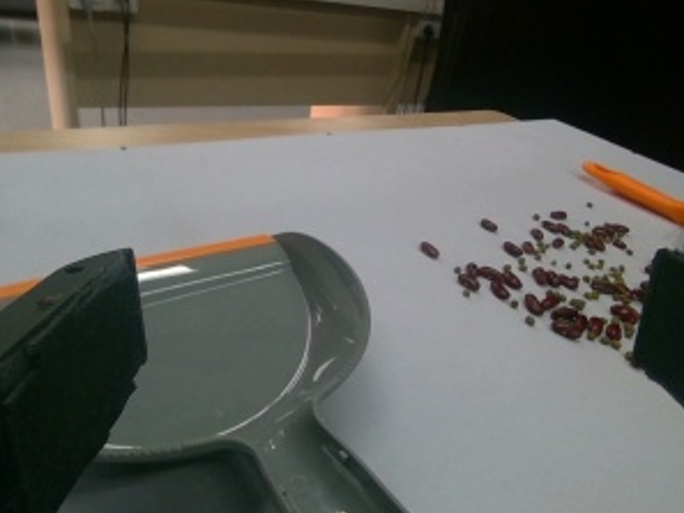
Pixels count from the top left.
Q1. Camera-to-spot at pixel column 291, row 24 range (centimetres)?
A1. I'd say 155.0 cm.

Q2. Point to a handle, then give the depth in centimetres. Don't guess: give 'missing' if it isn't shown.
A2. column 309, row 477, 14.8 cm

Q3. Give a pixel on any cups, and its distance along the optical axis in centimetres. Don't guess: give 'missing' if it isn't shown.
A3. missing

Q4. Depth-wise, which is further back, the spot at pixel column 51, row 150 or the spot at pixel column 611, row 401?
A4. Probably the spot at pixel column 51, row 150.

